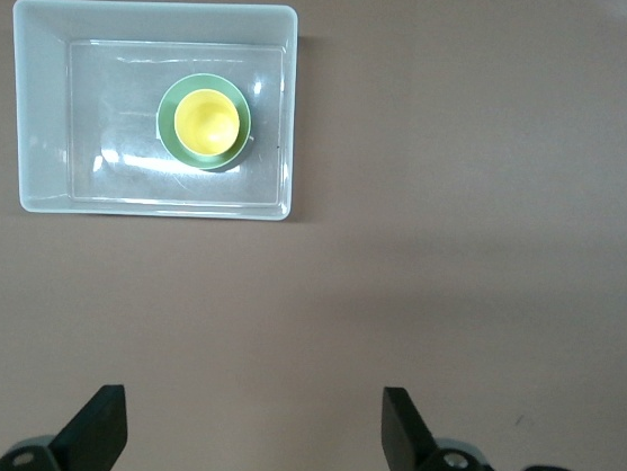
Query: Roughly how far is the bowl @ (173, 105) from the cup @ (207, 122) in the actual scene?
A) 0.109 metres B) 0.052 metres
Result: B
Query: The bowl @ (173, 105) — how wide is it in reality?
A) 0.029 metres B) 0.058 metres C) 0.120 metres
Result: C
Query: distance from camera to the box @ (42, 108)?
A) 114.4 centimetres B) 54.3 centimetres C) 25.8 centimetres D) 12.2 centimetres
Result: B
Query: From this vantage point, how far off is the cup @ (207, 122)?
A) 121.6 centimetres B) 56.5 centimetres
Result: B
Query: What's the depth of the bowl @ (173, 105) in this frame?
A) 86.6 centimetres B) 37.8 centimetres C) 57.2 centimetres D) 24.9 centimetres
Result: C
